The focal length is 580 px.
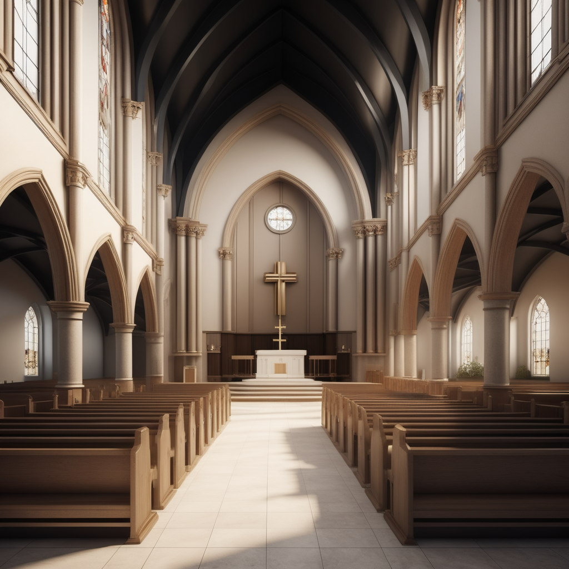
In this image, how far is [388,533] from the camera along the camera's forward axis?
5082mm

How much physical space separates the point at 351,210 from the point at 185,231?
7506mm

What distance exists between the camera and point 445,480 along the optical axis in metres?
4.98

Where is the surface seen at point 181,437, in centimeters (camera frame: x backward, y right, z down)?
(-723, -127, 189)

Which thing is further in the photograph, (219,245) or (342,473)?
(219,245)

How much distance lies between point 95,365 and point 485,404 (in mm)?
22114

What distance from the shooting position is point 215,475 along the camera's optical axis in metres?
7.48

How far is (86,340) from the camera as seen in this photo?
89.8 feet

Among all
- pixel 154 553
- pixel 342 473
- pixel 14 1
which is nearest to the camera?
pixel 154 553

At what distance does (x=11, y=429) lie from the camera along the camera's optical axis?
6105 mm

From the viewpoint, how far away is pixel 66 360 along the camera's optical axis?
1160cm

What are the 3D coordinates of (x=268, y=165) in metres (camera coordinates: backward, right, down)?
(-26.58, -0.75, -5.41)

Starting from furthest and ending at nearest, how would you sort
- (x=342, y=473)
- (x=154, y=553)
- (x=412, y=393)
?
1. (x=412, y=393)
2. (x=342, y=473)
3. (x=154, y=553)

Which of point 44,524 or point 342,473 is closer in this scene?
point 44,524

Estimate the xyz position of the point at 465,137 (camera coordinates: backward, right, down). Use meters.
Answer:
(-13.77, 4.28, -3.47)

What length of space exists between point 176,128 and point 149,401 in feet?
53.1

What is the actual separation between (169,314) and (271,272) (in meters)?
5.55

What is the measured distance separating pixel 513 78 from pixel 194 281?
54.7 ft

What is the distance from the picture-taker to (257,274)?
27.9 m

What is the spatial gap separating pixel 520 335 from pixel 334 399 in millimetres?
15029

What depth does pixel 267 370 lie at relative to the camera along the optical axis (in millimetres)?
22938

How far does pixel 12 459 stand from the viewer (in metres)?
4.95

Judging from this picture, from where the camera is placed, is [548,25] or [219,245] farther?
[219,245]
